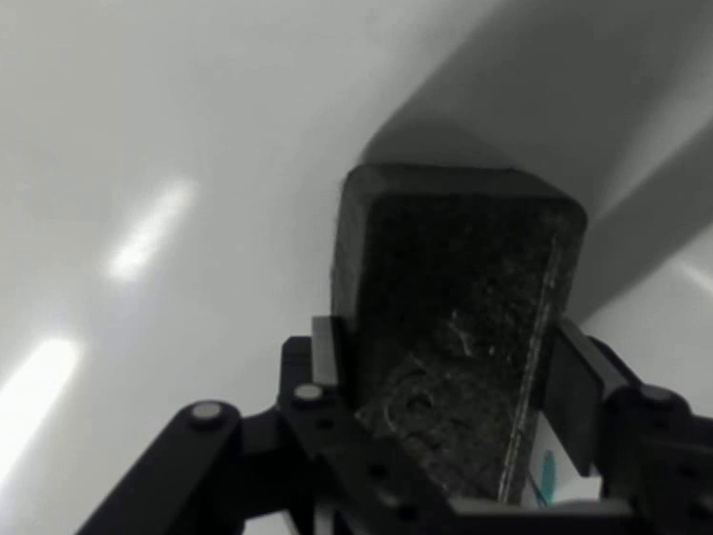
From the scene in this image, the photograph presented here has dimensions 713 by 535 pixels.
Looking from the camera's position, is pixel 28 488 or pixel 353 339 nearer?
pixel 353 339

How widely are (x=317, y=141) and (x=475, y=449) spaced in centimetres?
9.0

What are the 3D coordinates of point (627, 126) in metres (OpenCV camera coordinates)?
(0.075, -0.039, 0.187)

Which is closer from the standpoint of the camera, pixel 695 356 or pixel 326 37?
pixel 326 37

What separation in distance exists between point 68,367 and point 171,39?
0.337 ft

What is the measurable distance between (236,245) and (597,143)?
0.349 feet

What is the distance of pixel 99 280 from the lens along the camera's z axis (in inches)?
7.33

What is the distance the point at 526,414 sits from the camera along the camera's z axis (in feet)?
0.52

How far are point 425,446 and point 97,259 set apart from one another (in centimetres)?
10.6

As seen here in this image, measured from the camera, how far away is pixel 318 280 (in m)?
0.19

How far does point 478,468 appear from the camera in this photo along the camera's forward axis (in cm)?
16.0

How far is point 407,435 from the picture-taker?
0.505ft

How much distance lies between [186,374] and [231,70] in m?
0.09

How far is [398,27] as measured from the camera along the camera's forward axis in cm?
17.0

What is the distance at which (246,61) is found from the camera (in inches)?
6.66

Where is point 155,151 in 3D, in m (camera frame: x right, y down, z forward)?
(-0.055, -0.032, 0.175)

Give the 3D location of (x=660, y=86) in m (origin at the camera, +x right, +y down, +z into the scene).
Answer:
(0.082, -0.049, 0.184)

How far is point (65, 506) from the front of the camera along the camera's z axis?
0.21m

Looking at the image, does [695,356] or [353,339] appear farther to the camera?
[695,356]

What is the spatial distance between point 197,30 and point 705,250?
0.16 meters

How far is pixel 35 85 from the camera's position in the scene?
0.16 m
